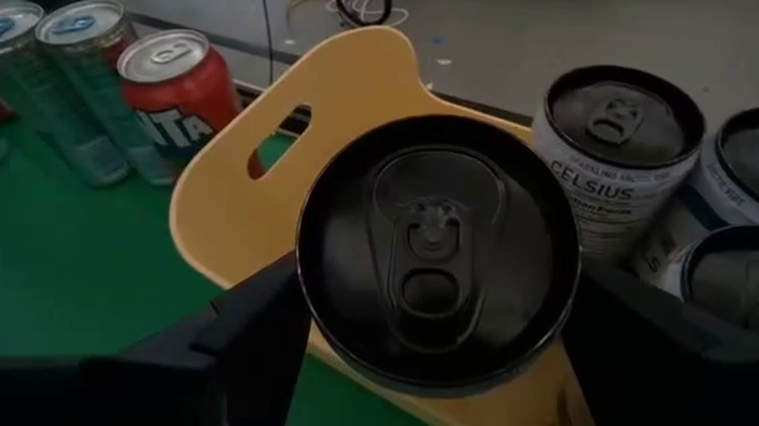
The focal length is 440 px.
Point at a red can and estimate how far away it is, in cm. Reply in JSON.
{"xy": [178, 85], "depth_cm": 25.3}
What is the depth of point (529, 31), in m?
1.979
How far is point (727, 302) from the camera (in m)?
0.115
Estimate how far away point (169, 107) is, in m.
0.257
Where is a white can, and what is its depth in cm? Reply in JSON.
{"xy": [744, 188], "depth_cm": 13.5}
